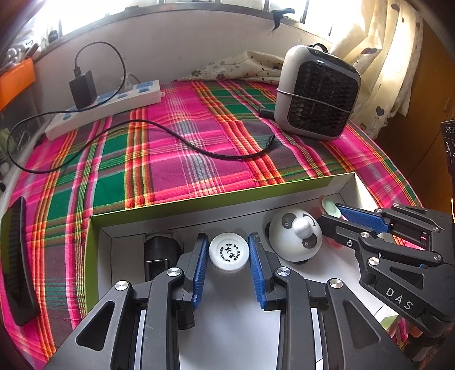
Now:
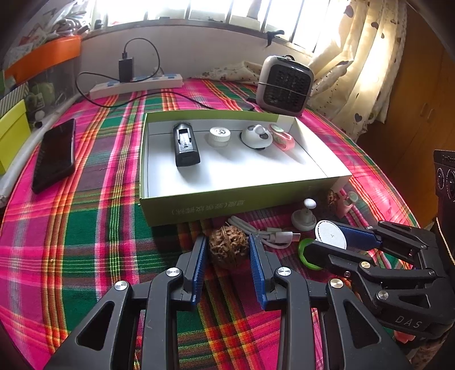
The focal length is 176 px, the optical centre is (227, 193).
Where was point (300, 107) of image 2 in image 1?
[340, 129]
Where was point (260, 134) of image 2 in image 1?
[300, 241]
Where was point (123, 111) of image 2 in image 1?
[73, 175]
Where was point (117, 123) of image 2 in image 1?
[64, 209]
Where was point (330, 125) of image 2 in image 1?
[364, 139]
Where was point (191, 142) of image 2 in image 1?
hidden
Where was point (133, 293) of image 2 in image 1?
on the gripper
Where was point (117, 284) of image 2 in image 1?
on the gripper
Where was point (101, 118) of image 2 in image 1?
[49, 191]
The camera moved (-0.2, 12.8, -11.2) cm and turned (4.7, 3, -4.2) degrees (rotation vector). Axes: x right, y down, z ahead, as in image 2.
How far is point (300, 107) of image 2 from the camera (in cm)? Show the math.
Same point in image 1: (340, 129)
Lens distortion: too large to triangulate
Depth by eye ≈ 33.5 cm
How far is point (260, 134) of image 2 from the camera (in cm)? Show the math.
Same point in image 1: (300, 241)
Lens distortion: too large to triangulate
Depth by eye ≈ 22.7 cm
